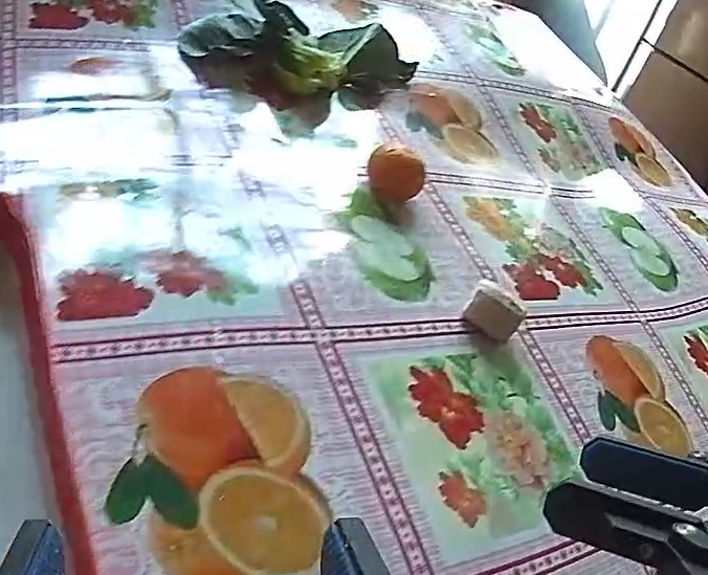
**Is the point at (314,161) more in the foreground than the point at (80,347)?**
No

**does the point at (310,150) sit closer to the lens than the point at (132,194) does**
No

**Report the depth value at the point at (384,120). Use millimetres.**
450

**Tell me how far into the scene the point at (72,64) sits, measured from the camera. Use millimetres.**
360

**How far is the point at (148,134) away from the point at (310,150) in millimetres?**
99

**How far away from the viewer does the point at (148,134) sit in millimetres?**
341

